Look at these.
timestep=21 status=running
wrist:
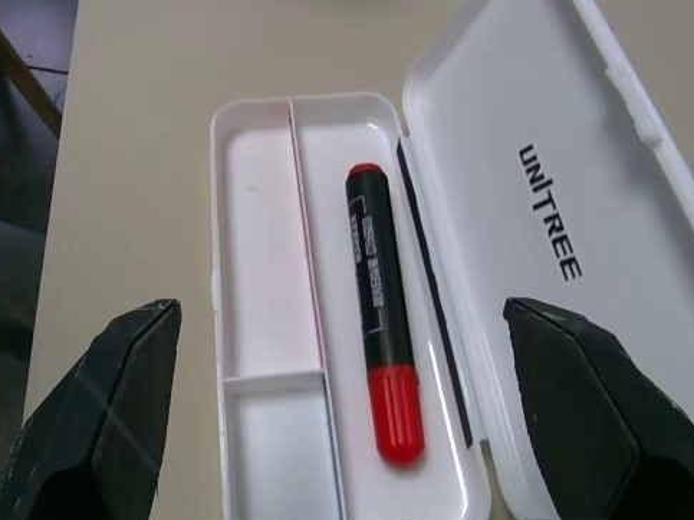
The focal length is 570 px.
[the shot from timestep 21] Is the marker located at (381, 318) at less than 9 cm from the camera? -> no
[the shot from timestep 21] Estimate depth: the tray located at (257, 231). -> Roughly 24.0 cm.
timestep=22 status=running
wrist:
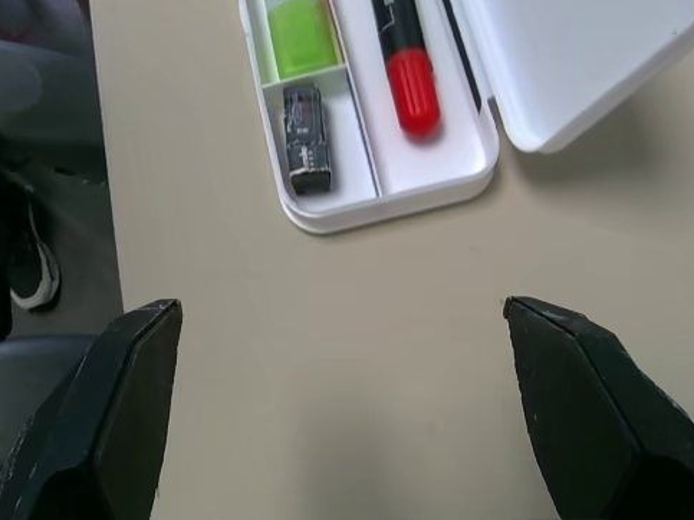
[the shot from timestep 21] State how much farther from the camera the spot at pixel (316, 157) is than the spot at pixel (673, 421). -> Roughly 18.0 cm.
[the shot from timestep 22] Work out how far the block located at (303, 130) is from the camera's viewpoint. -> The block located at (303, 130) sits about 22.9 cm away.
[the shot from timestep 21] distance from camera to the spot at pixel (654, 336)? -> 15.3 cm from the camera.
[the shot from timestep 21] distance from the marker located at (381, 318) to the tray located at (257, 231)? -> Straight line: 6.8 cm.
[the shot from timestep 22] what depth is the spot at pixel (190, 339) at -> That's 21.8 cm.
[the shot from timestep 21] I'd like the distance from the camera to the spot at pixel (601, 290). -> The spot at pixel (601, 290) sits about 17.1 cm away.
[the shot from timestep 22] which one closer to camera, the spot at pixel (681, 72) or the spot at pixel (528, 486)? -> The spot at pixel (528, 486) is in front.
